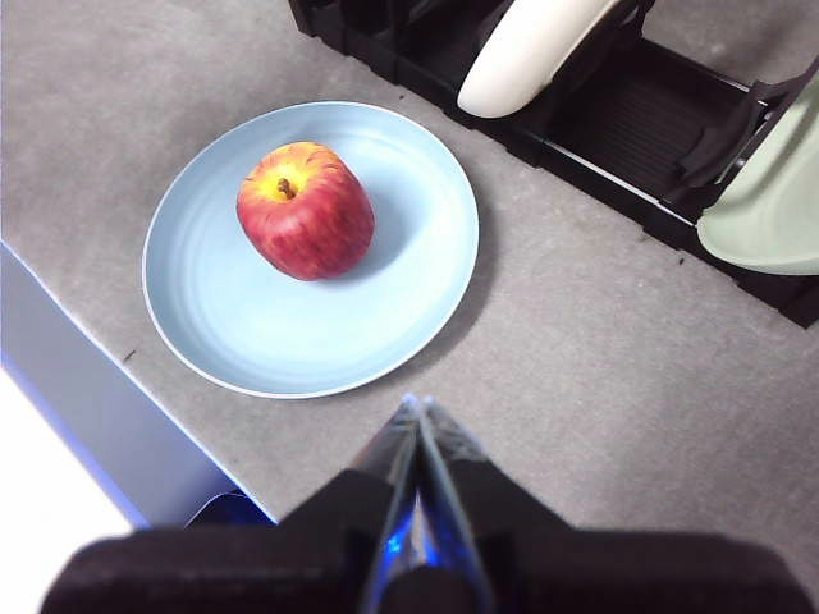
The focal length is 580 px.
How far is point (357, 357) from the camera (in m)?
0.326
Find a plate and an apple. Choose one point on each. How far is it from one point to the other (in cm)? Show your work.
Plate: pixel (301, 335), depth ≈ 33.6 cm
Apple: pixel (305, 211), depth ≈ 29.4 cm
Gap in the image plane ≈ 6.6 cm
Depth gap = 33.6 - 29.4 = 4.2 cm
Straight-line distance = √(gap in the image plane² + depth gap²) = √(6.6² + 4.2²) = 7.8 cm
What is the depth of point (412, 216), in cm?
36.1
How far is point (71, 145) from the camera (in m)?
0.421
